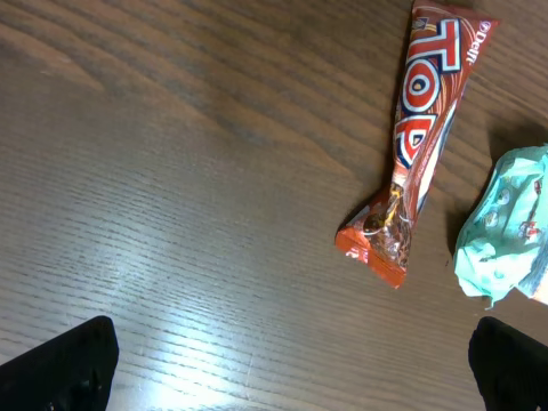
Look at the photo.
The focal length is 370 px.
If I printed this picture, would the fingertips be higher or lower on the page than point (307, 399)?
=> In the picture, the fingertips appear higher than point (307, 399).
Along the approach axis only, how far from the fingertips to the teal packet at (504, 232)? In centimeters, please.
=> That'd be 14 centimeters.
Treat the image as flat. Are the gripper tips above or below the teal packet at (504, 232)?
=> In the image, the gripper tips are below the teal packet at (504, 232).
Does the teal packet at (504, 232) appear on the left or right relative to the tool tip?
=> I'd say right.
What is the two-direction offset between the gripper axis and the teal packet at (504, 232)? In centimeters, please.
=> Move 14 centimeters to the right and 5 centimeters down.
